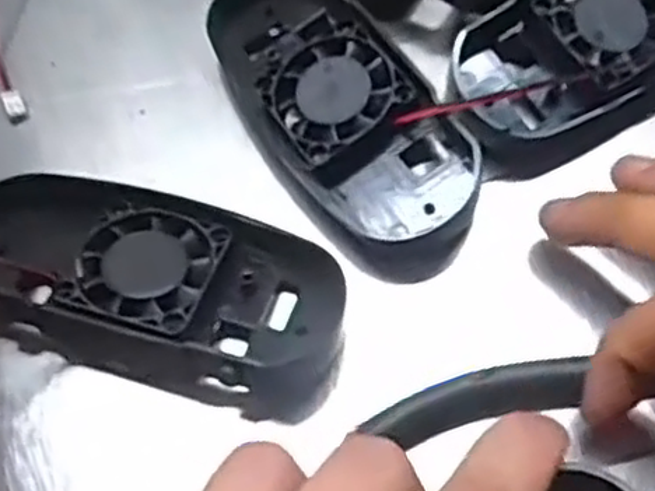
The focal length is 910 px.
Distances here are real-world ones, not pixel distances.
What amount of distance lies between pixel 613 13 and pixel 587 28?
1.0cm

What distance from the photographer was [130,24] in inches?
14.37

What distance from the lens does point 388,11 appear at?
0.330 m

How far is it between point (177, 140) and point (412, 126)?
13.1 cm

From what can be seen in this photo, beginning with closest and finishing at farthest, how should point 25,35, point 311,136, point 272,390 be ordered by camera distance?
point 272,390, point 311,136, point 25,35

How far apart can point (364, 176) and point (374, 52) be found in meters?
0.040

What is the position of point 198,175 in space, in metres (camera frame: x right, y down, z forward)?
(-0.054, -0.029, 0.383)

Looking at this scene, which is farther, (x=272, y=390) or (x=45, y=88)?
(x=45, y=88)

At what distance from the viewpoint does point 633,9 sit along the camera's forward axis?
29.1 cm

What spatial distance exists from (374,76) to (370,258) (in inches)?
2.24

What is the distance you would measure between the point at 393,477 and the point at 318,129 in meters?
0.121

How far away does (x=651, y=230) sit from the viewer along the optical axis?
0.758ft

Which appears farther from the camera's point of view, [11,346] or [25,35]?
[25,35]

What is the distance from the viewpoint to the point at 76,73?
0.356m

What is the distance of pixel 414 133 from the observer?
282 mm

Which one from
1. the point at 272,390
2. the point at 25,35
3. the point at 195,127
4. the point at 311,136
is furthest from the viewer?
the point at 195,127

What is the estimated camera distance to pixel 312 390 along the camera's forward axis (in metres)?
0.256

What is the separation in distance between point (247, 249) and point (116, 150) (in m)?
0.125

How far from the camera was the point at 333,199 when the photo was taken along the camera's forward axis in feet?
0.922

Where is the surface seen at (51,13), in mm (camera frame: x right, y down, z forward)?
(-105, -88, 349)

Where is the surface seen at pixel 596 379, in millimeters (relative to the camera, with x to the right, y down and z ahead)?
(67, 34, 226)

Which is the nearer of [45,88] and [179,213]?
[179,213]

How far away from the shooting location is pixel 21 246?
0.272 metres
